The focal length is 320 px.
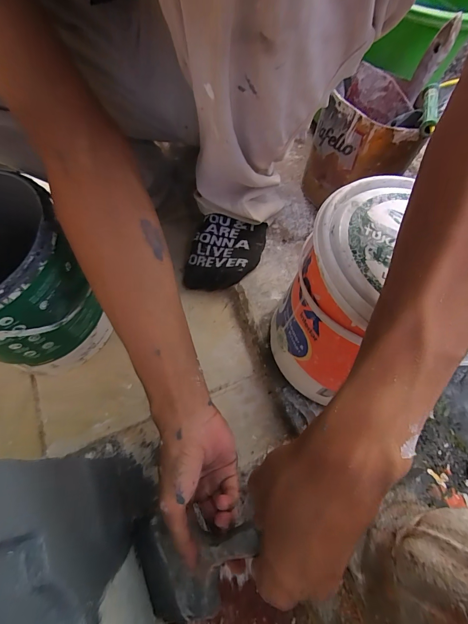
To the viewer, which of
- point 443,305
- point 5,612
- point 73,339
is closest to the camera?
point 443,305

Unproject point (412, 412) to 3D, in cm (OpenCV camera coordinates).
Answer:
(8.7, 4.9, 15.5)

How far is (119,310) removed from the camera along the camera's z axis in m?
0.28

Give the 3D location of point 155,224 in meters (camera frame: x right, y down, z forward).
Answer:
(-0.074, -0.083, 0.300)

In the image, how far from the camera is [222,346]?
44.9 cm

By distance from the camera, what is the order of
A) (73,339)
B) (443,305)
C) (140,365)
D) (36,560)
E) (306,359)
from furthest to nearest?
(73,339) > (306,359) > (140,365) > (36,560) > (443,305)

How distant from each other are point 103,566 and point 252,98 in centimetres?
39.3

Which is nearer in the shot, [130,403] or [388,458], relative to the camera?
[388,458]

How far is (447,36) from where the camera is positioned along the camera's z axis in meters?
0.41

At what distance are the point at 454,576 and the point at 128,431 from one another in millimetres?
345

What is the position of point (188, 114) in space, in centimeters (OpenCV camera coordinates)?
(-5.7, -24.6, 39.8)

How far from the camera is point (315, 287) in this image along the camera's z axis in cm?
27.7

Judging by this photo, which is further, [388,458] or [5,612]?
[5,612]

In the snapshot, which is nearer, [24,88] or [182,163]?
[24,88]

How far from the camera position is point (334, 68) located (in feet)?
0.69

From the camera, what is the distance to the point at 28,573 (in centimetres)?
21.0

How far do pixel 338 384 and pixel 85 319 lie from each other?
11.94 inches

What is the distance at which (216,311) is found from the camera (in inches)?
18.57

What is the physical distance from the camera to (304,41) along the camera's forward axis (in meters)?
0.17

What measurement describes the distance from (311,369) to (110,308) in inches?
8.22

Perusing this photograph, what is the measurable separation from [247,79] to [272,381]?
31.4 cm

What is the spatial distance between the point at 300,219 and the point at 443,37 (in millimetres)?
282

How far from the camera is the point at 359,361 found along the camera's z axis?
0.17 m
